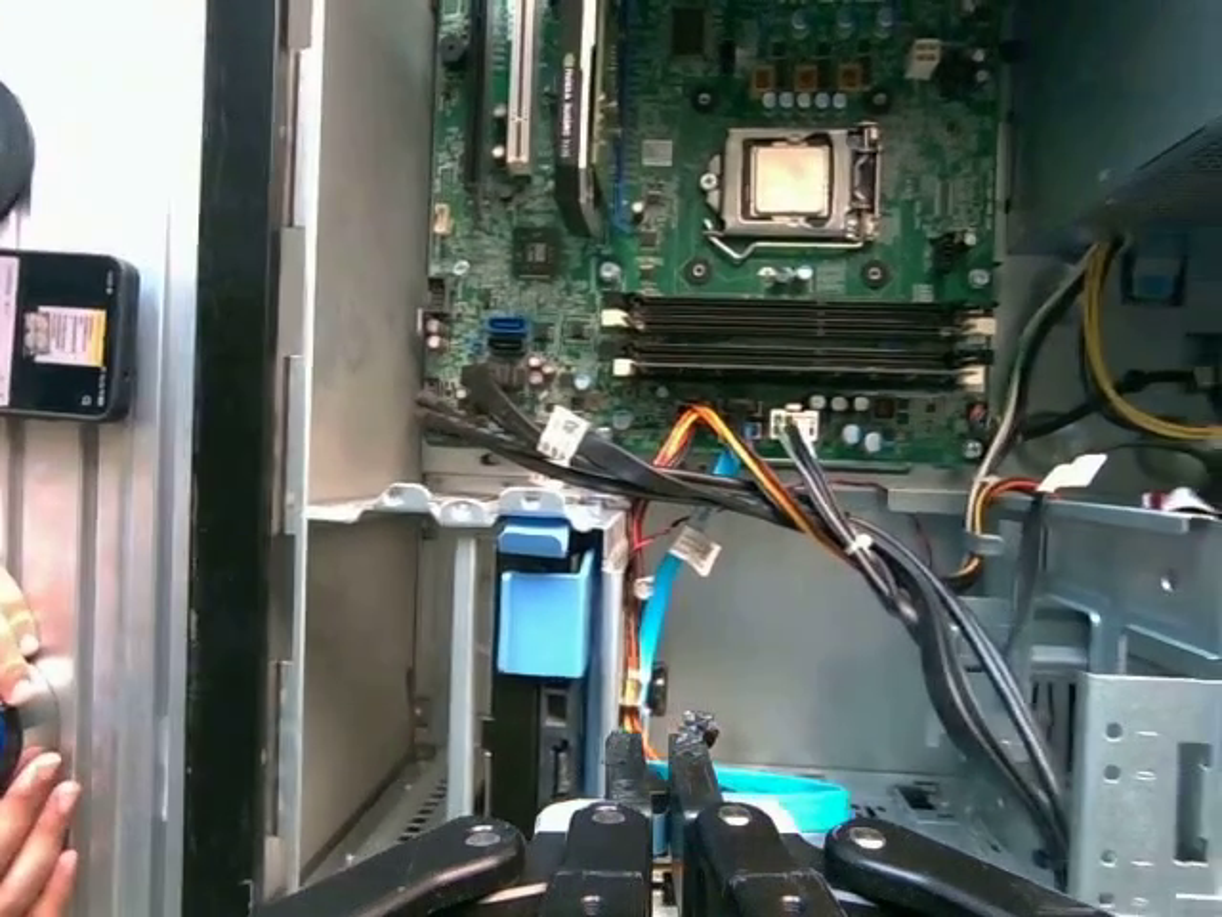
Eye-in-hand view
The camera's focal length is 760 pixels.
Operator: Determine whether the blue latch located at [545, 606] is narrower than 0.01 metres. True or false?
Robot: False.
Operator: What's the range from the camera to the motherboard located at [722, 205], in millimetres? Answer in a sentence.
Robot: The motherboard located at [722, 205] lies at roughly 322 millimetres from the camera.
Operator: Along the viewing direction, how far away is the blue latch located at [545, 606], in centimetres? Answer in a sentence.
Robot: The distance from the camera to the blue latch located at [545, 606] is 19.2 centimetres.
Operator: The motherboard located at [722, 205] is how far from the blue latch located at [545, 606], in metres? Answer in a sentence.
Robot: From the blue latch located at [545, 606] to the motherboard located at [722, 205] it is 0.207 metres.
